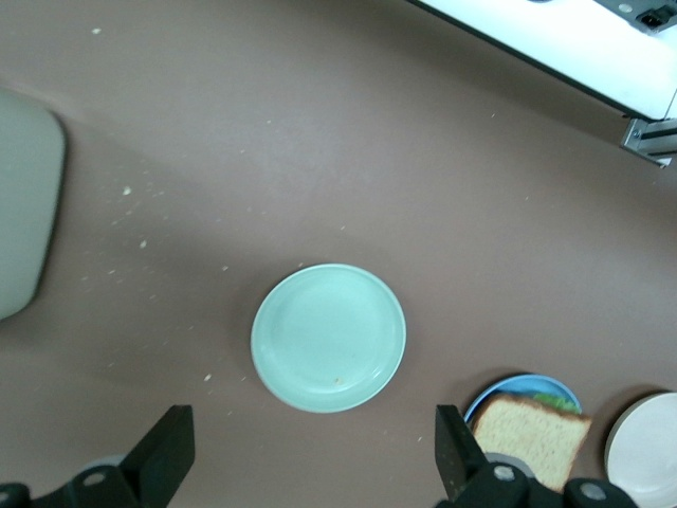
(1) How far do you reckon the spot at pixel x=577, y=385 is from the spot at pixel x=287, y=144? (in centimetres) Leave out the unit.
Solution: 55.5
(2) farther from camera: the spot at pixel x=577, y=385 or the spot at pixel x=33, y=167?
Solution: spot at pixel x=577, y=385
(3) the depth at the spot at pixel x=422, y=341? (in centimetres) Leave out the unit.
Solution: 57.2
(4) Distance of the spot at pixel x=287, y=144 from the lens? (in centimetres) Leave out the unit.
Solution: 50.4
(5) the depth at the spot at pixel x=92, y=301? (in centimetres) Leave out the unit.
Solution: 49.6
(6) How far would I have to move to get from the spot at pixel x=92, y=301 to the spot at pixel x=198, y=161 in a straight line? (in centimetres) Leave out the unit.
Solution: 21.4
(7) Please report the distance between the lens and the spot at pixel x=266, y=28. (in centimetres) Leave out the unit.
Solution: 48.0
